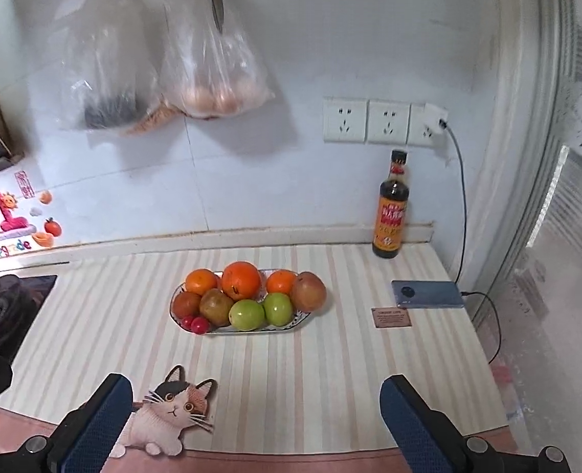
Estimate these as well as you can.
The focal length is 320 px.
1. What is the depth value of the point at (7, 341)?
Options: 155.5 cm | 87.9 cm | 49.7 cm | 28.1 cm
49.7 cm
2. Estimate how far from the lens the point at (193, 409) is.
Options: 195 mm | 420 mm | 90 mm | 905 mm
420 mm
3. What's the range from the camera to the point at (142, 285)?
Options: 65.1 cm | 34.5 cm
65.1 cm
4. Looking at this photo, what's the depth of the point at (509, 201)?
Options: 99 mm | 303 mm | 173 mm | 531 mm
531 mm
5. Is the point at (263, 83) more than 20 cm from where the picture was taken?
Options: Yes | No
Yes
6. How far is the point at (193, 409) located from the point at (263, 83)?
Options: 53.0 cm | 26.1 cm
53.0 cm
